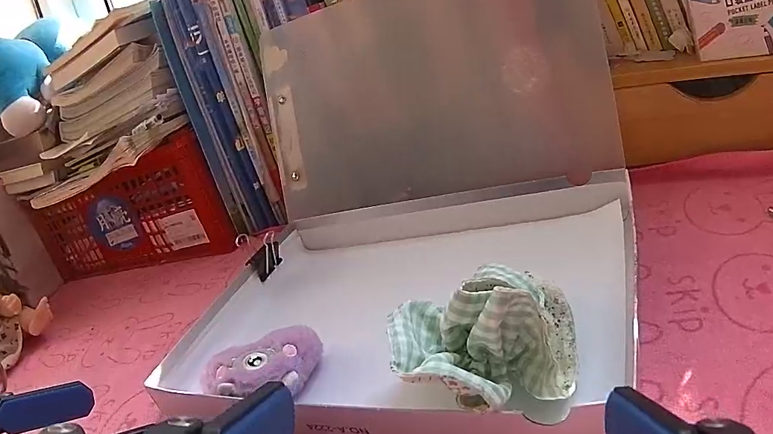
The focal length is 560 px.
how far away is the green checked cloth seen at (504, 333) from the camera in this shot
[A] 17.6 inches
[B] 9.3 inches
B
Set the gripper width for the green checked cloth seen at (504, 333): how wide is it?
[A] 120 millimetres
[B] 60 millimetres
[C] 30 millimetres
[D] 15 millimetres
B
